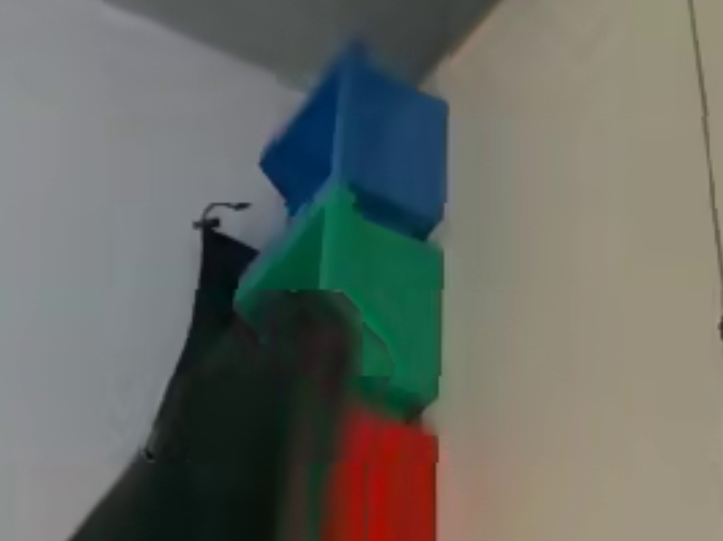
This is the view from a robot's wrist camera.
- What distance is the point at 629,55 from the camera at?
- About 515 mm.
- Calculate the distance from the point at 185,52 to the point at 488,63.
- About 305 mm.
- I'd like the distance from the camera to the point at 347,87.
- About 671 mm.
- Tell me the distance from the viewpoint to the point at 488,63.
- About 681 mm.
